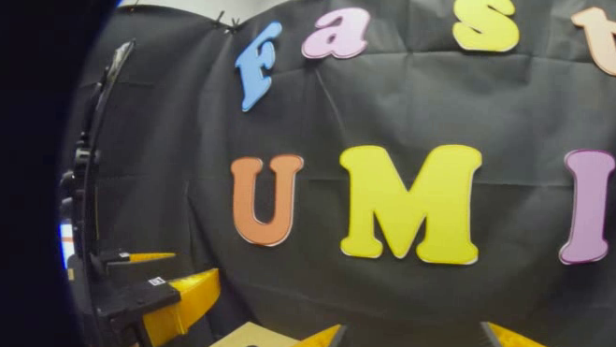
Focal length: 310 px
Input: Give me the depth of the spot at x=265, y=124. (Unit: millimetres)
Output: Looks like 987 millimetres.
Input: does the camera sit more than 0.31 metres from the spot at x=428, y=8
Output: Yes.
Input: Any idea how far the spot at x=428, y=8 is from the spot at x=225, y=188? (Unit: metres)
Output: Looks like 0.908 metres.
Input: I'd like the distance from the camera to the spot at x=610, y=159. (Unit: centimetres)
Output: I'd say 45.6 centimetres.
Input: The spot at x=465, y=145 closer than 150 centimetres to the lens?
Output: Yes.
